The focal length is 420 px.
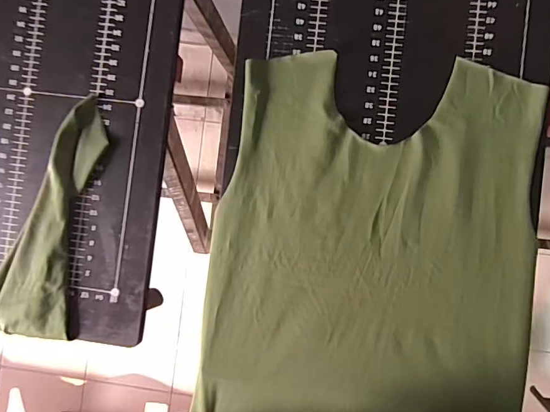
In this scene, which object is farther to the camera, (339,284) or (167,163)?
(167,163)

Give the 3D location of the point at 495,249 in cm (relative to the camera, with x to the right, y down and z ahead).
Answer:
(27.7, 5.4, 51.5)

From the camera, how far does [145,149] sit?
1.825ft

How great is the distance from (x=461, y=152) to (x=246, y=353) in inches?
14.85

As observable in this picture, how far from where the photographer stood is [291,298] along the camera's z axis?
53.8 centimetres

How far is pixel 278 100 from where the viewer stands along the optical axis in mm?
538

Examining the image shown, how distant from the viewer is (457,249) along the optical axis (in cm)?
52.2

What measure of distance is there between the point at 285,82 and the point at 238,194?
0.512ft

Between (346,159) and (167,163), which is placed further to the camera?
(167,163)

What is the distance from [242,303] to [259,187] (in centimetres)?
15.1

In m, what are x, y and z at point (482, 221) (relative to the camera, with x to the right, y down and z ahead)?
(0.261, 0.019, 0.519)

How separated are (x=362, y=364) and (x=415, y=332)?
0.253 ft

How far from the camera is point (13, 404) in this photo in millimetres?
1604

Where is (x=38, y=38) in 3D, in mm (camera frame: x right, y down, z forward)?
(-322, -229, 584)

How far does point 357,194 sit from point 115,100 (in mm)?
342

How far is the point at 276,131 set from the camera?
540mm

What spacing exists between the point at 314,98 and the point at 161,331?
1.34m

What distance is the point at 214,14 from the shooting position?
978 millimetres

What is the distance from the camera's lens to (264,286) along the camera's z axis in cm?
54.2

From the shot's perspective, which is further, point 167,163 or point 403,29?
point 167,163

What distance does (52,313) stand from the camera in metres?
0.57
